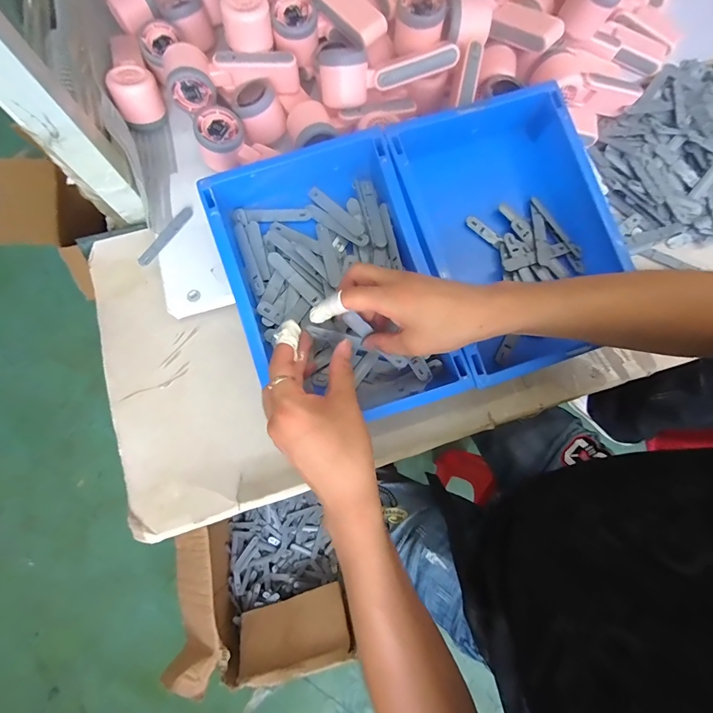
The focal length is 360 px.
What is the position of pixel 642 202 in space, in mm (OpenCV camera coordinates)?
(395, -212, 497)

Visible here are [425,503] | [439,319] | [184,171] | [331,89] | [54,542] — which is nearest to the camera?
[439,319]

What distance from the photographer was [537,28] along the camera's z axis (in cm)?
44.7

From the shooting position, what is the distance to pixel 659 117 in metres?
0.519

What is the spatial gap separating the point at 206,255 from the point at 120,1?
39.9 cm

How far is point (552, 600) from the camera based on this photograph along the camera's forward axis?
0.301m

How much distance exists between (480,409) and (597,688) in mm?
264

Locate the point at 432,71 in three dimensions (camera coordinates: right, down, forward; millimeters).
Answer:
(92, -349, 440)

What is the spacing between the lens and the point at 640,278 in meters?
0.316

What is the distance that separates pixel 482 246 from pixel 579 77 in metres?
0.281

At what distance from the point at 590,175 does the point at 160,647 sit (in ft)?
4.454

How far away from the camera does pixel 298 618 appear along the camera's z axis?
0.903 metres

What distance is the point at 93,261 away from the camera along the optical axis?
1.578 feet

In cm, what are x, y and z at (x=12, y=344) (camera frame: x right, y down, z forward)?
(-113.6, -3.8, 118.8)

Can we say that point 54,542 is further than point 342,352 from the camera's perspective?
Yes

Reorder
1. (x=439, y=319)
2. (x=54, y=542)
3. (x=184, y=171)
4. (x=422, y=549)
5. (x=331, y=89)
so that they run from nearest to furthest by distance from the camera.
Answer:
(x=439, y=319) < (x=331, y=89) < (x=184, y=171) < (x=422, y=549) < (x=54, y=542)

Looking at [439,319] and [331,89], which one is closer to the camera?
[439,319]

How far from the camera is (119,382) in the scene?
452 mm

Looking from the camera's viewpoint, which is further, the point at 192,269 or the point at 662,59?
the point at 662,59

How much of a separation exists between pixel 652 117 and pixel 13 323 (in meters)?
1.729

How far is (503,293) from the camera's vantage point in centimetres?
31.7

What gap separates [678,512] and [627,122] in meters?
0.541

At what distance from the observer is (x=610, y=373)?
17.98 inches
